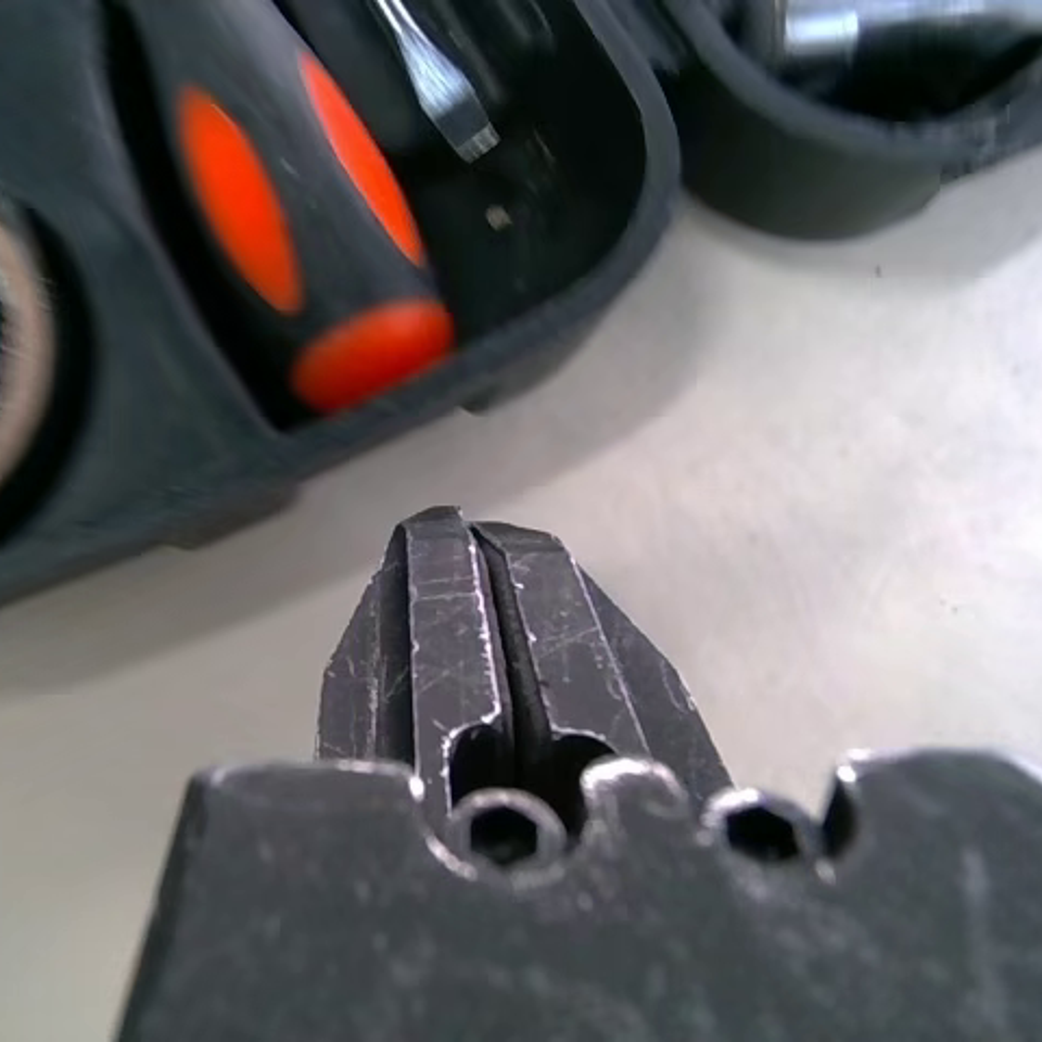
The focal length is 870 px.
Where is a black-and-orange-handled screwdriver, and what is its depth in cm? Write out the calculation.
Position in the image: (296, 194)
Edges: (203, 221), (371, 140)
Size in pixels = √((371 - 203)² + (221 - 140)²) = 187 px
Physical size ≈ 2.6 cm
Distance = focal length · physical size / size in pixels = 870 · 2.6 / 187 = 12.1 cm
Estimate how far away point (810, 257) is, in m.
0.13
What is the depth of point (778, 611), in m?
0.12
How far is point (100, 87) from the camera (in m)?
0.12
